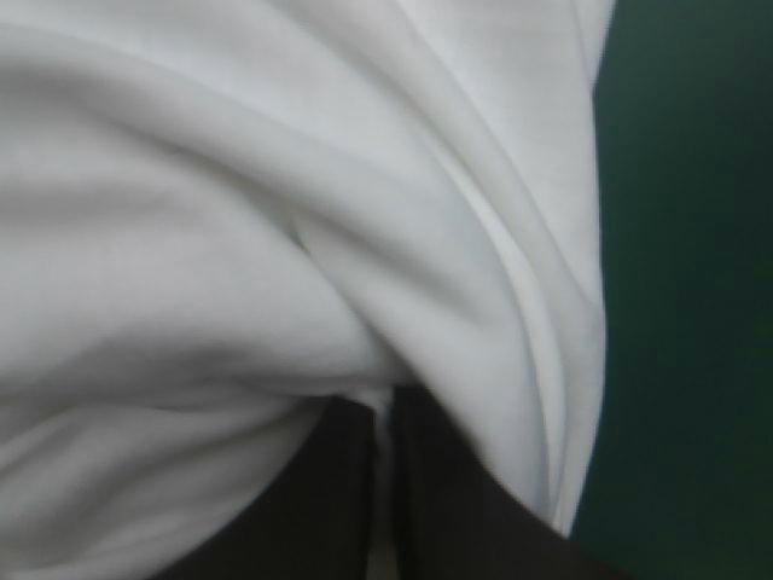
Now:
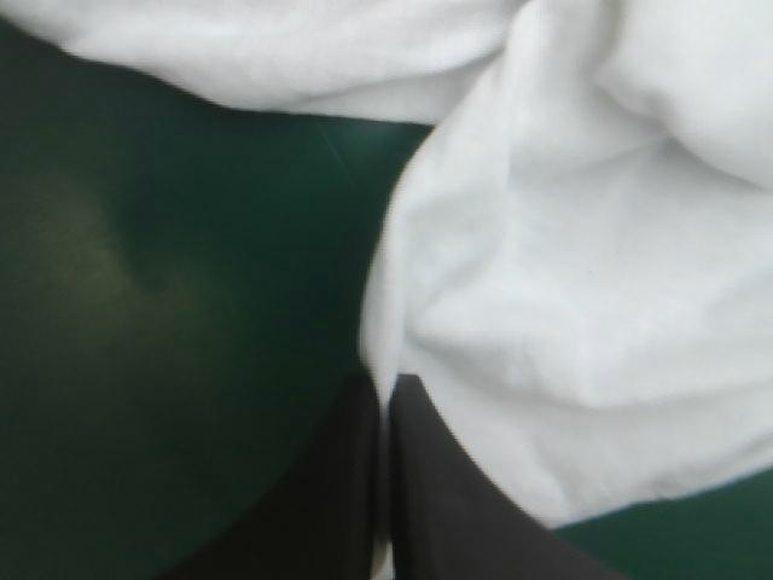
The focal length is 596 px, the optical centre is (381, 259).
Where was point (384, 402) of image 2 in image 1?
on the gripper
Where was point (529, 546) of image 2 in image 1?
on the gripper
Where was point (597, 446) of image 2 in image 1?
out of view
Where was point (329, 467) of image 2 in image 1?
on the gripper
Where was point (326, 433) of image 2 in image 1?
on the gripper
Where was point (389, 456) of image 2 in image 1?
on the gripper
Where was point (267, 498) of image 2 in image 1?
on the gripper
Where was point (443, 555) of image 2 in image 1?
on the gripper
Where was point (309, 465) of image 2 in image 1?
on the gripper
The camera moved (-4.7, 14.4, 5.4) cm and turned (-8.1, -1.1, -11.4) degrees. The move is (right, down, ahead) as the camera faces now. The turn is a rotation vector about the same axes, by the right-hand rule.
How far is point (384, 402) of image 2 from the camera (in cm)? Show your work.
Same point in image 1: it moves with the camera, so can't triangulate
Estimated depth ≈ 10.3 cm
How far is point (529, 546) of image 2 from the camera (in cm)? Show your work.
Same point in image 1: it moves with the camera, so can't triangulate
Estimated depth ≈ 6.4 cm
